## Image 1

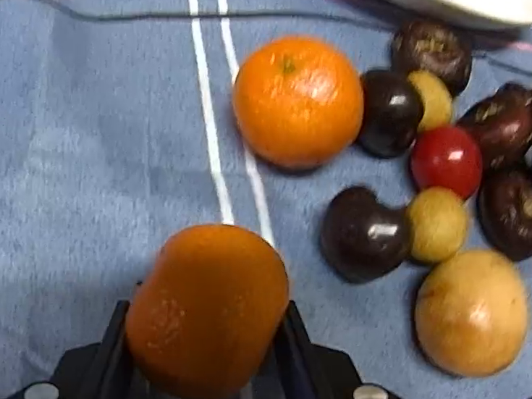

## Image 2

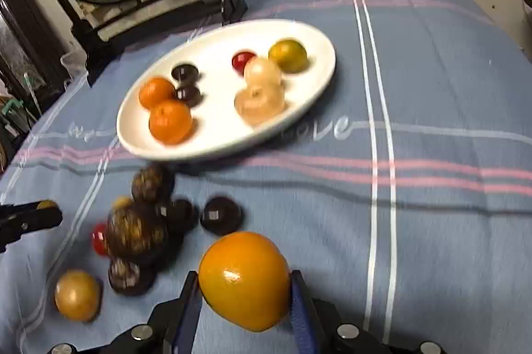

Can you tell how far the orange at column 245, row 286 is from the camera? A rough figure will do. Around 4 inches.
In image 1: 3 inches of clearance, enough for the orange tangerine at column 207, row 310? Yep.
